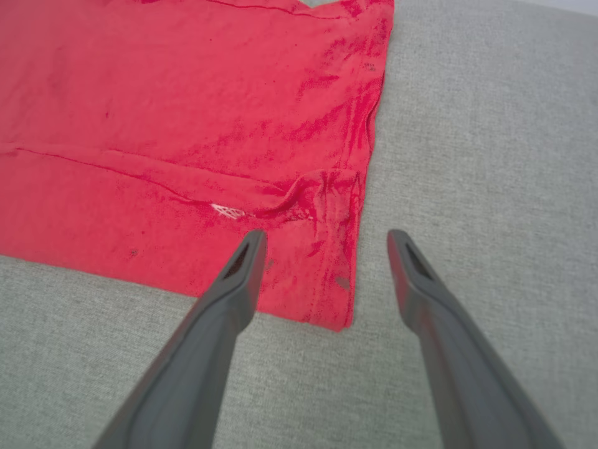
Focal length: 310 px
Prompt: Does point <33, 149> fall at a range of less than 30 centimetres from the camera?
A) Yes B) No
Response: A

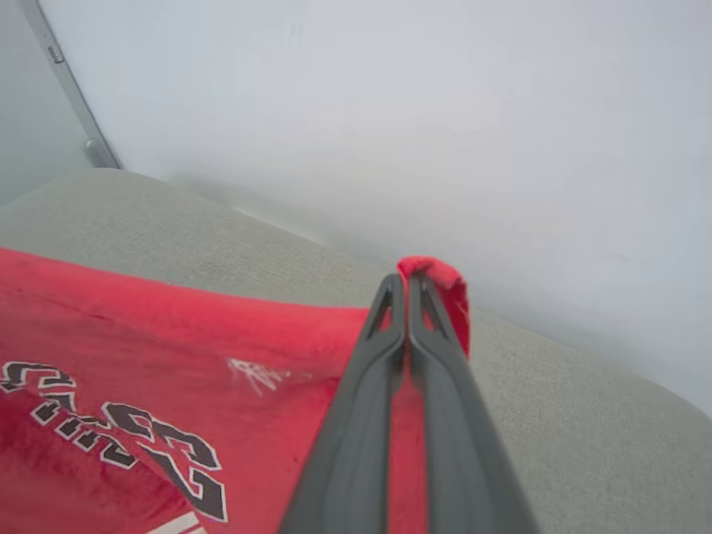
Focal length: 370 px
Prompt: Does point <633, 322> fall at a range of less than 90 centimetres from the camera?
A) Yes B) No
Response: A

